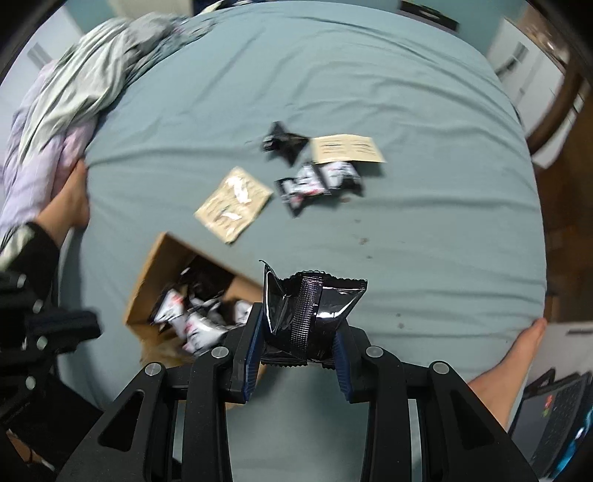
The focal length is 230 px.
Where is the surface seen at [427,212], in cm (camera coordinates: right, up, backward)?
(20.1, 5.9, -30.5)

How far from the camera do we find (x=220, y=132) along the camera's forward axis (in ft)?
1.161

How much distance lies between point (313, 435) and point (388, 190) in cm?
37.9

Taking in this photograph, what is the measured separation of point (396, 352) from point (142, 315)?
0.346m

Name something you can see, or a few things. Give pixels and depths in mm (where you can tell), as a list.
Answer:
- black snack packet [311,308]: 102 mm
- laptop [556,425]

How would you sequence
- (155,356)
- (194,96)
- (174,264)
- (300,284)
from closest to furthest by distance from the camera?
(300,284) < (155,356) < (174,264) < (194,96)

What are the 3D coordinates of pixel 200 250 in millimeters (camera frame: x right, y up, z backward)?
(-138, 2, -316)

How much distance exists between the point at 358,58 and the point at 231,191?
0.440 metres

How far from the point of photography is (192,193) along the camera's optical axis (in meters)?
0.335

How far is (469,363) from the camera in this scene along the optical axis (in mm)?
254

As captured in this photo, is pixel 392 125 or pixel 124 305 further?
pixel 392 125

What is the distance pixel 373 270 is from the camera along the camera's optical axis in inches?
11.65

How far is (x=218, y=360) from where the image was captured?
70 mm

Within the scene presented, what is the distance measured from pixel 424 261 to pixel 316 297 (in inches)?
10.12

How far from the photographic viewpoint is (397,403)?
5.0 cm

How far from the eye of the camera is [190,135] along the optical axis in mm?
358

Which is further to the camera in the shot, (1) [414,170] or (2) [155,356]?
(1) [414,170]

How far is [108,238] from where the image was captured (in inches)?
13.05
